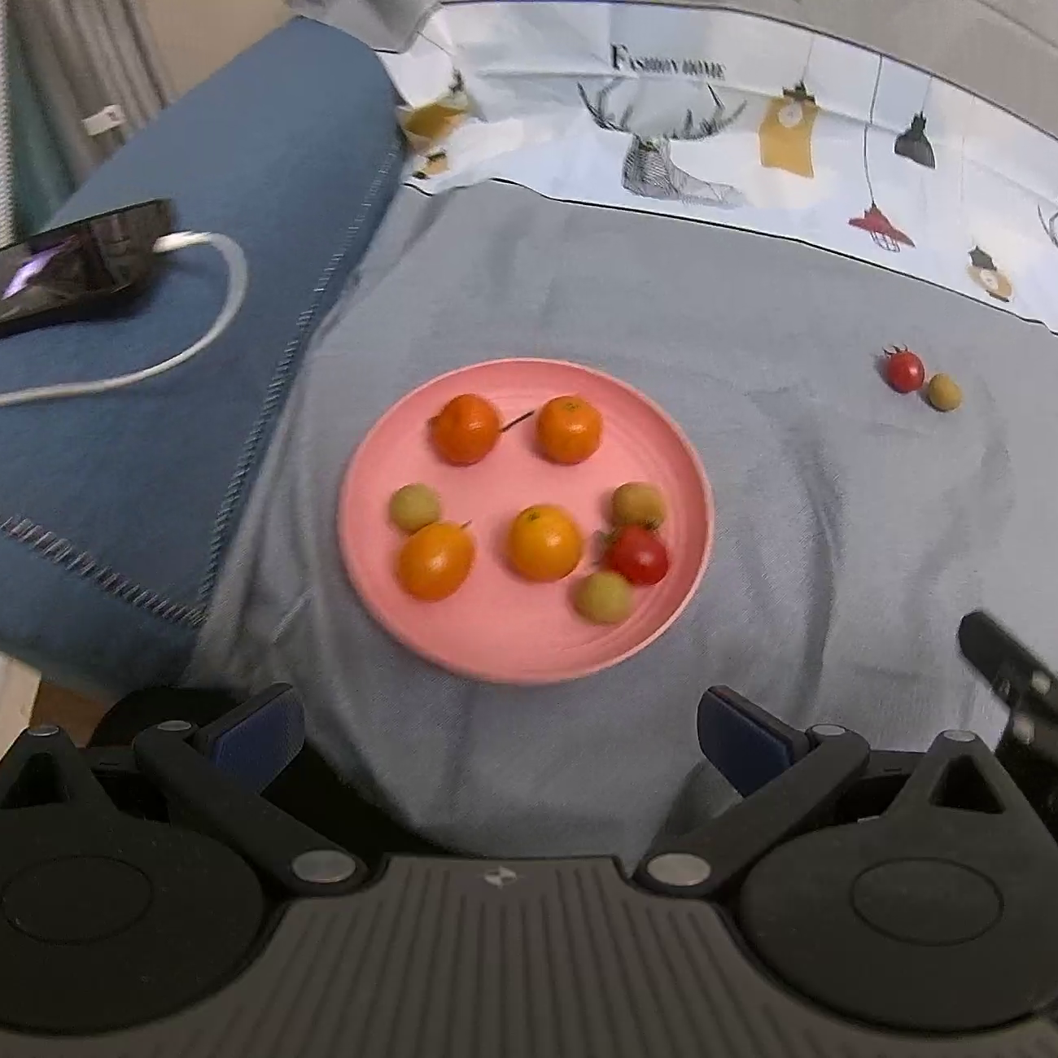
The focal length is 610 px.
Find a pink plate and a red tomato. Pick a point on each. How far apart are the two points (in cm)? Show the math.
Pink plate: at (521, 643), depth ≈ 30.5 cm
Red tomato: at (640, 555), depth ≈ 30.6 cm
Gap in the image plane ≈ 7.6 cm
Depth gap = 30.6 - 30.5 = 0.1 cm
Total distance = √(gap in the image plane² + depth gap²) = √(7.6² + 0.1²) = 7.6 cm
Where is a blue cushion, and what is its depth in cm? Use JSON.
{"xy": [139, 391], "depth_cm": 23.2}
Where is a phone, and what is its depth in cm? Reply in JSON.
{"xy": [55, 261], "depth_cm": 22.2}
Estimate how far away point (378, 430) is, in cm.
34.2
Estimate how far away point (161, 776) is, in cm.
7.6
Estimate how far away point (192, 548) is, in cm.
27.2
